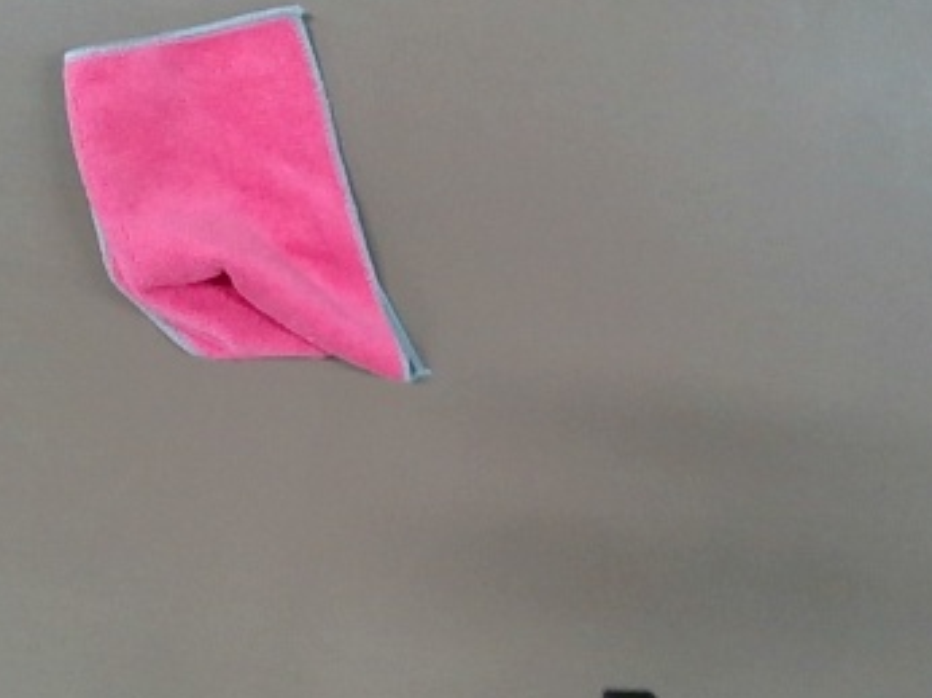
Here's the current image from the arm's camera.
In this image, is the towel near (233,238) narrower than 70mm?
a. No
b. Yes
a
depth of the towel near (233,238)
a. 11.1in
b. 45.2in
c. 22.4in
c
